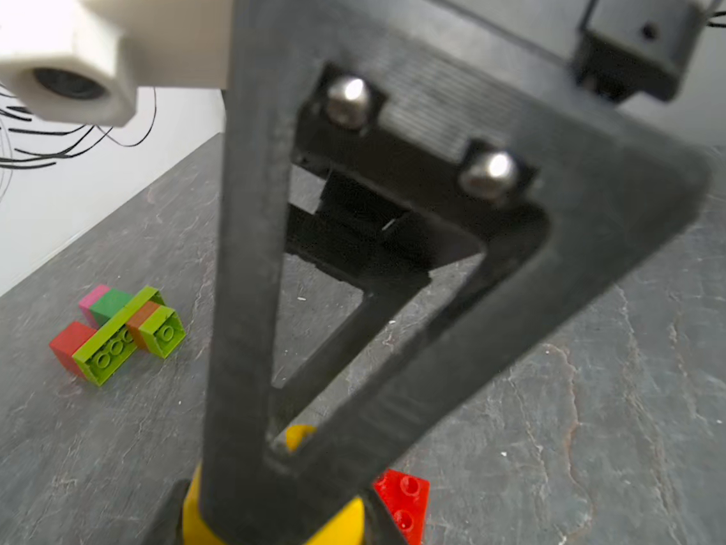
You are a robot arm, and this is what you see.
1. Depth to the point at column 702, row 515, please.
I'd estimate 264 mm.
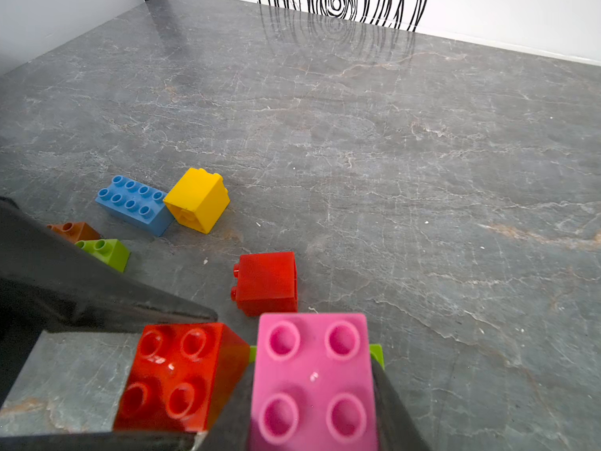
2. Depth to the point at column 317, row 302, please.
I'd estimate 201 mm.
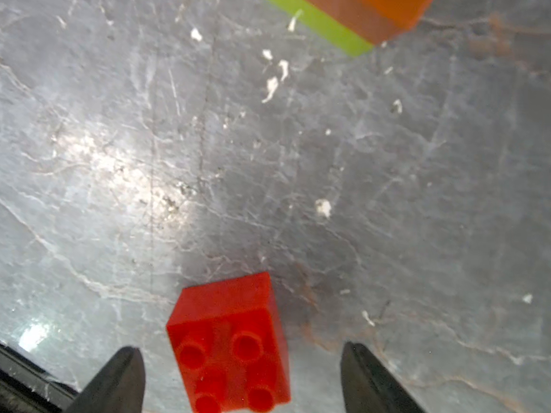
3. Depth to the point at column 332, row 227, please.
I'd estimate 106 mm.
